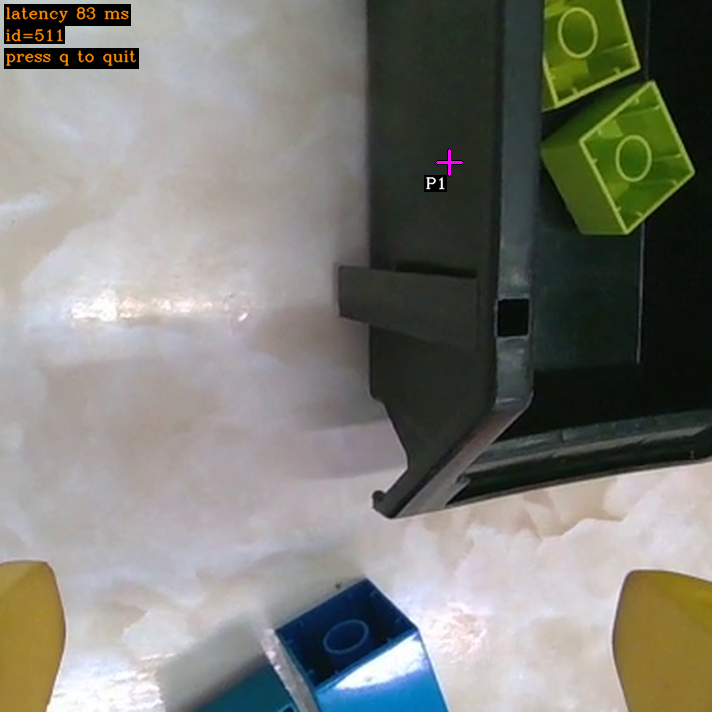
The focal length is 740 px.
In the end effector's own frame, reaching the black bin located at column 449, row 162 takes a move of 0.02 meters right, 0.04 meters up and 0.09 meters forward.
